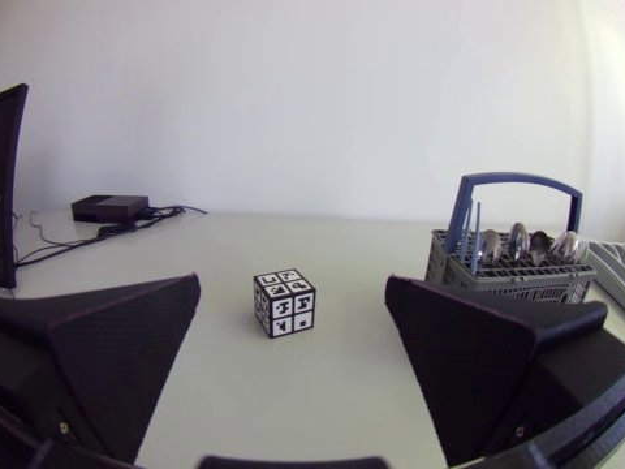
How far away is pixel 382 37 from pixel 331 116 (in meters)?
0.267

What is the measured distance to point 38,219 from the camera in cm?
66.9

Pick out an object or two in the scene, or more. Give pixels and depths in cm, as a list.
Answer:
- basket (511, 279): 25.0 cm

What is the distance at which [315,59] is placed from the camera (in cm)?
66.9

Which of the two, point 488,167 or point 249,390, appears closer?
point 249,390

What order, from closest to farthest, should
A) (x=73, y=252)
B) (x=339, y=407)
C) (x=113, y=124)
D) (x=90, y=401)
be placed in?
1. (x=90, y=401)
2. (x=339, y=407)
3. (x=73, y=252)
4. (x=113, y=124)

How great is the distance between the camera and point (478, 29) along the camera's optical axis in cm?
59.9

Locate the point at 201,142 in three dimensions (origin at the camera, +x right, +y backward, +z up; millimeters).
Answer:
(-310, -756, 255)

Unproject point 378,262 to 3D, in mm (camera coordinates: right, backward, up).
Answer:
(127, -561, -55)

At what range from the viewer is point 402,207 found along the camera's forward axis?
0.801 meters

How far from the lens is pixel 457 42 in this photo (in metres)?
0.623

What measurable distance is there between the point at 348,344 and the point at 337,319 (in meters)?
0.051

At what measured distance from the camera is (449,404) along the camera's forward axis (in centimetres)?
6.8

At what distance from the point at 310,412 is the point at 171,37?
928 millimetres

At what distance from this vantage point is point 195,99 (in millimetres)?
712

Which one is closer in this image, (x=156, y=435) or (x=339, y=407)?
(x=156, y=435)

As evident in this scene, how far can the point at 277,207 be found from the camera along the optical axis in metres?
0.815

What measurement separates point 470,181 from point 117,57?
99.6cm
